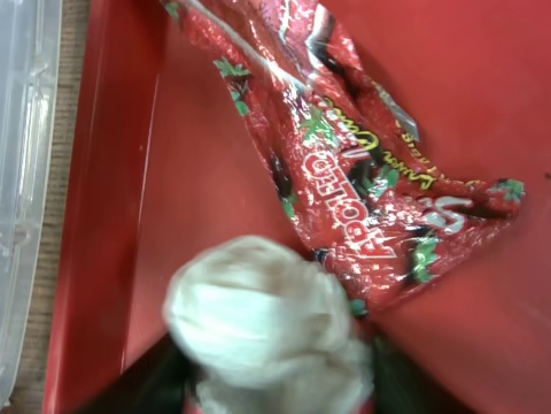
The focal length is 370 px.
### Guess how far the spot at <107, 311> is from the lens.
108 mm.

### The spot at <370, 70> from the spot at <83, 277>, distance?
98 mm.

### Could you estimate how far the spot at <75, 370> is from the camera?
100 mm.

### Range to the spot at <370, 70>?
106 mm.

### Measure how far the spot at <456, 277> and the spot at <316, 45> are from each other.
75 mm.

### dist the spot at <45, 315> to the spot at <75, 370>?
26 mm.

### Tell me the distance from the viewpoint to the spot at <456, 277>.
103 mm.

